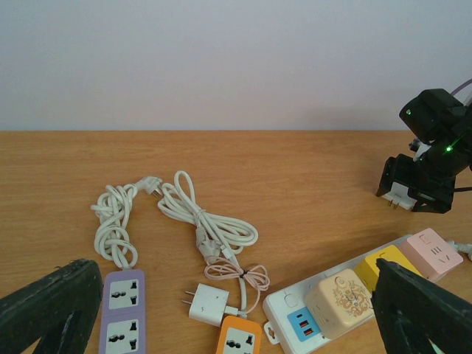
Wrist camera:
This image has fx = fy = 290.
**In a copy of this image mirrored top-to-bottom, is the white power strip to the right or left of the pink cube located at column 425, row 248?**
Left

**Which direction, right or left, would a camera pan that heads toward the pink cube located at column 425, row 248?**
Right

